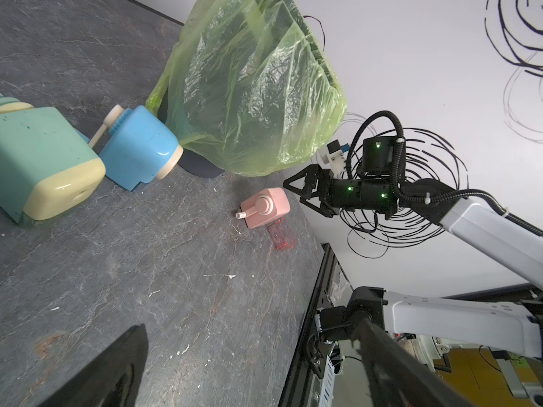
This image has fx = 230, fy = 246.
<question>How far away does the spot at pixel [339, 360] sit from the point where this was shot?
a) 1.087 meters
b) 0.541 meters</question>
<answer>b) 0.541 meters</answer>
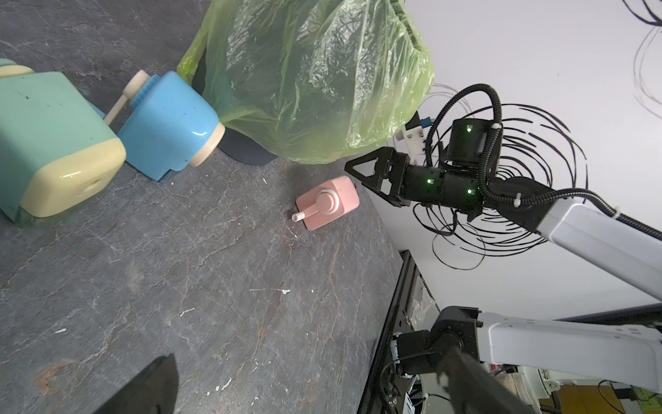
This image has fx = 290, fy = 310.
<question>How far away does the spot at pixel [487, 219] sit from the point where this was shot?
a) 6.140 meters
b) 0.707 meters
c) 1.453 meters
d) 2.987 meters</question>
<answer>b) 0.707 meters</answer>
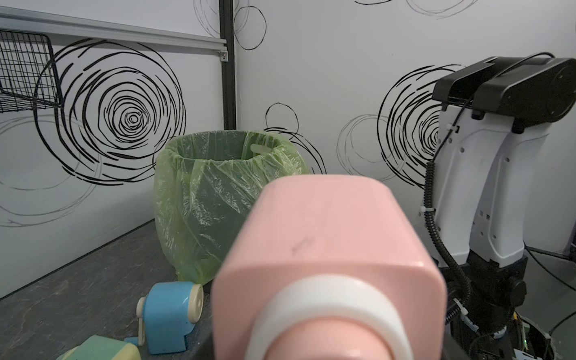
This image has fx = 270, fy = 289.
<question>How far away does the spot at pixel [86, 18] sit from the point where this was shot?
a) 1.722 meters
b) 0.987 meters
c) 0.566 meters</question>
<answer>c) 0.566 meters</answer>
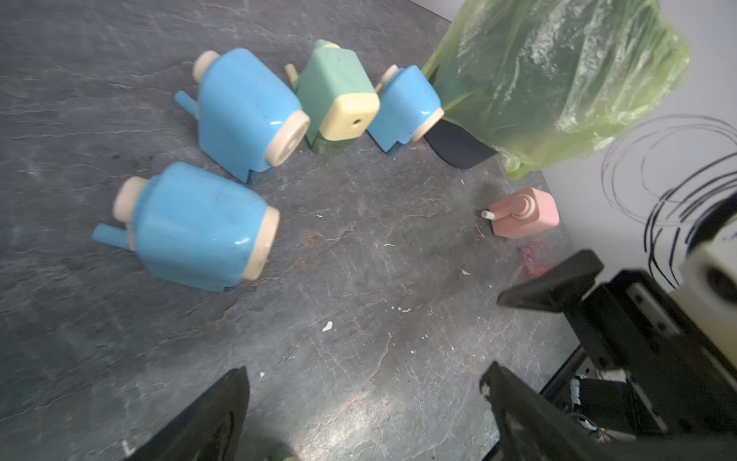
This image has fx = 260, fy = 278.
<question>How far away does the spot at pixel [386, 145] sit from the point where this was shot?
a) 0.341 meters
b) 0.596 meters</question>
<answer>a) 0.341 meters</answer>
